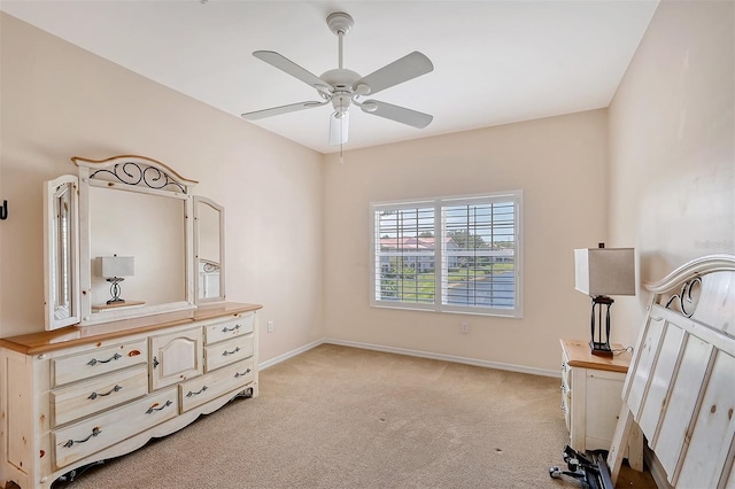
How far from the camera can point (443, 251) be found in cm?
423

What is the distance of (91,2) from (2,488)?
9.28 feet

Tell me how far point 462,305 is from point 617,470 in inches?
89.7

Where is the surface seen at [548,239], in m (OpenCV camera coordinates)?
(1.91, -0.05, 3.68)

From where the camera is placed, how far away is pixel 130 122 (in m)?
2.76

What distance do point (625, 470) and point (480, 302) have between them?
2043 millimetres

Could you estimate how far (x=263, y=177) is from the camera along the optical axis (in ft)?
13.2

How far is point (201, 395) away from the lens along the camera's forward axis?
2.71 meters

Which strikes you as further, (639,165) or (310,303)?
(310,303)

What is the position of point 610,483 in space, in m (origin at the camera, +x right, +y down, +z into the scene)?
(1.27, 1.26, 1.83)

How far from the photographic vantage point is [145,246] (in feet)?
9.12

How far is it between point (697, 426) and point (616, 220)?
231 centimetres

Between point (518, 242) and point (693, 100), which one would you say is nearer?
point (693, 100)

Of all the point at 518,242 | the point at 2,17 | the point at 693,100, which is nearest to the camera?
the point at 693,100

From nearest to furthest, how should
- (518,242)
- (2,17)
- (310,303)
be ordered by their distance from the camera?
1. (2,17)
2. (518,242)
3. (310,303)

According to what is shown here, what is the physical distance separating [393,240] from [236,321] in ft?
7.45

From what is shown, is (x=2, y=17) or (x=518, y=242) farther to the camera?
(x=518, y=242)

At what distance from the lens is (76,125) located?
2441 millimetres

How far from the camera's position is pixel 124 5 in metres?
2.01

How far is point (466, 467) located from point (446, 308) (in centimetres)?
216

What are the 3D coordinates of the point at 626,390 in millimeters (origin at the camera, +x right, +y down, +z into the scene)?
(1462, 827, 1967)

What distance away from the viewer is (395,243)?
4566 millimetres

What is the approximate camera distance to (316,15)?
209 centimetres
